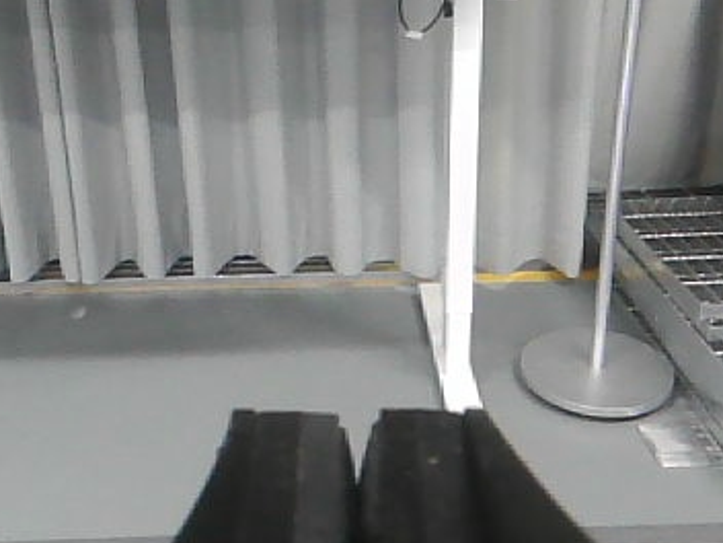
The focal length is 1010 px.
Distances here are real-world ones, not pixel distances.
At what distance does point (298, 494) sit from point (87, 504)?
1.56m

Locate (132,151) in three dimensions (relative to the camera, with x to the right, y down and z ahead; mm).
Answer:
(-460, -242, 2031)

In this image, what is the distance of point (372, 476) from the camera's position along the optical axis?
107 millimetres

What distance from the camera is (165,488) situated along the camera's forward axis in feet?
5.24

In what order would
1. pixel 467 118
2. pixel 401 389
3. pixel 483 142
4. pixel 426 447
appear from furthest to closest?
pixel 483 142 > pixel 401 389 > pixel 467 118 > pixel 426 447

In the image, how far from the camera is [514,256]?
220.3 cm

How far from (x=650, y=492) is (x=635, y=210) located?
0.68 meters

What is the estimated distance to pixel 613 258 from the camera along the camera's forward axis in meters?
1.74

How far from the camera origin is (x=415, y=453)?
110 mm

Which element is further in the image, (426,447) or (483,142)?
(483,142)

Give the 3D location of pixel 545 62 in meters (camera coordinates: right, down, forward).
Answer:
(0.365, -0.415, 2.000)

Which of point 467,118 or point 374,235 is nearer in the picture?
point 467,118

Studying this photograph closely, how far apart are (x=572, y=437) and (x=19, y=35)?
1257 millimetres

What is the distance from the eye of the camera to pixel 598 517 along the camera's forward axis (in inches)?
60.67

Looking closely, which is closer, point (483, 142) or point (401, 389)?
point (401, 389)

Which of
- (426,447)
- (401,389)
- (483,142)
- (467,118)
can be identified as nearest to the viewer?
(426,447)

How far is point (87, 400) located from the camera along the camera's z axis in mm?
1811

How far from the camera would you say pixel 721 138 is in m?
2.27

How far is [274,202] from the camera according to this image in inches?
82.60

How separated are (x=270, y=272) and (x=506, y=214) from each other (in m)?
0.52

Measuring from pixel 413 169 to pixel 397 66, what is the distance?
216 mm

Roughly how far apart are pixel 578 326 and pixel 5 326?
1.14 m

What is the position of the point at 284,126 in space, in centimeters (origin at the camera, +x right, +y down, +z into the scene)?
(-15.6, -29.4, 204.2)
